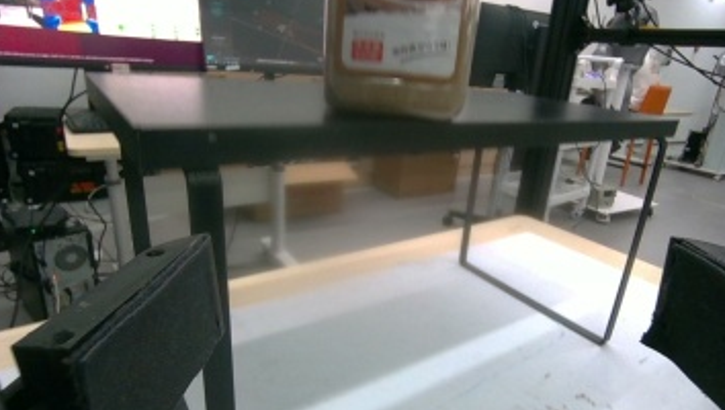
The jar near (402, 37) vs the surface at (23, 107): is the first one nearer the camera? Write 1 for yes and 0 for no. 1
Tell me the distance from the viewpoint to the shelf near (365, 121). Measure in metres. Round it. Just the number. 0.2
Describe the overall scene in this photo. A dark metal rack with thin legs stands on a white surface with a light wooden border, and a container with a label sits on top of it. Two black gripper fingers reach in from the left and right edges. Behind them is a cluttered workspace with monitors, desks, electronic equipment and an orange chair.
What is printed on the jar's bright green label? The label isn't green; it's mostly white, with a red square and some writing.
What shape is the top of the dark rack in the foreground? It is a flat rectangle.
